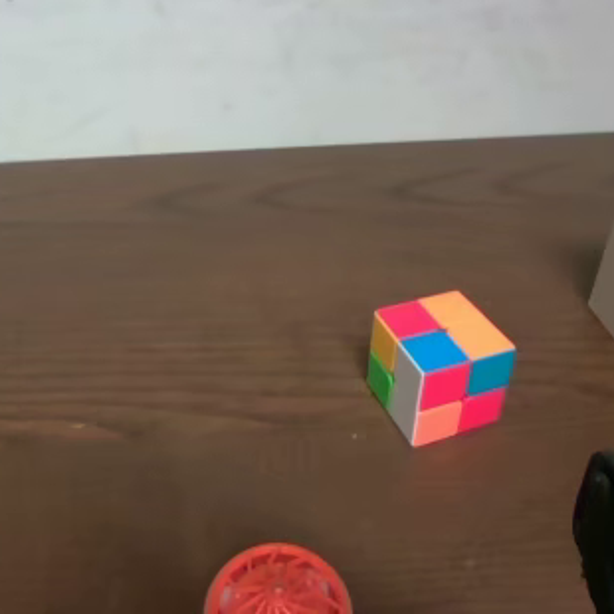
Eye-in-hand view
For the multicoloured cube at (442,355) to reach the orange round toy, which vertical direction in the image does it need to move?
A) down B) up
A) down
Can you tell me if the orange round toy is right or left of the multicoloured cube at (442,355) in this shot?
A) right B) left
B) left
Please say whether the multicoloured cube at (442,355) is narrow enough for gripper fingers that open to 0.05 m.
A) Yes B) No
B) No
